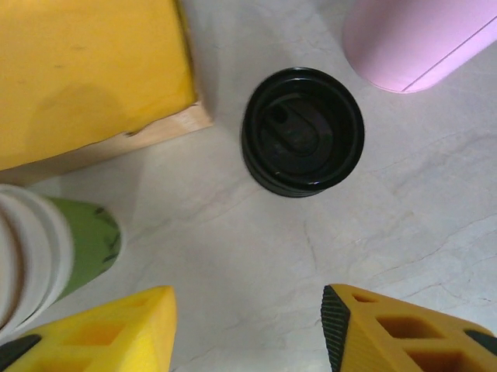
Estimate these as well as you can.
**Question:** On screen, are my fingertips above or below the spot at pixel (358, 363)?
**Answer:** In the camera image, the fingertips are above the spot at pixel (358, 363).

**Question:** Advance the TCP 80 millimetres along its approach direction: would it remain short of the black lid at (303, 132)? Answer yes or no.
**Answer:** yes

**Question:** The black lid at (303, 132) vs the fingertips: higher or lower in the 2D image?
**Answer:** In the 2D image, the black lid at (303, 132) appears higher than the fingertips.

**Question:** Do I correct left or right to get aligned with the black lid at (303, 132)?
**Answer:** It's right for the black lid at (303, 132).

